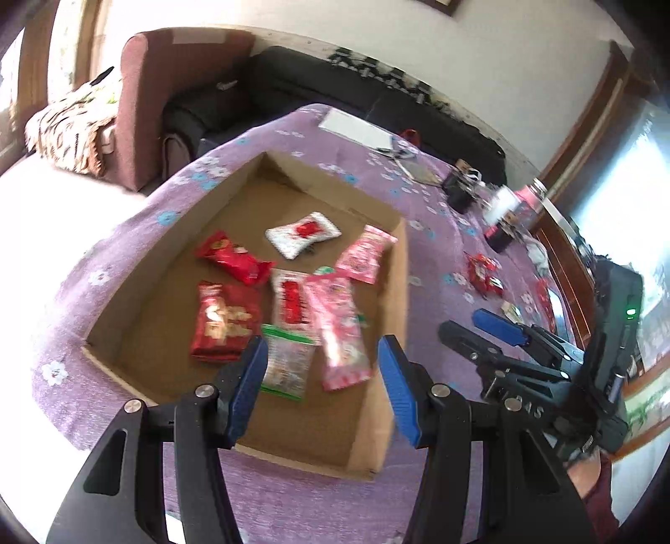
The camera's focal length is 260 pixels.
Query: A person stands opposite the camera, facing it. Is 'reach right from the long pink pack' the right advice for getting the bottle at (532, 197)?
Result: no
Query: Moving straight at a fixed speed, which of the bottle at (532, 197) or the long pink pack would take the camera more seconds to touch?
Result: the bottle
Query: After a 90-degree counterclockwise rotation of the image, is the bottle at (532, 197) positioned below or above the long pink pack?
Result: above
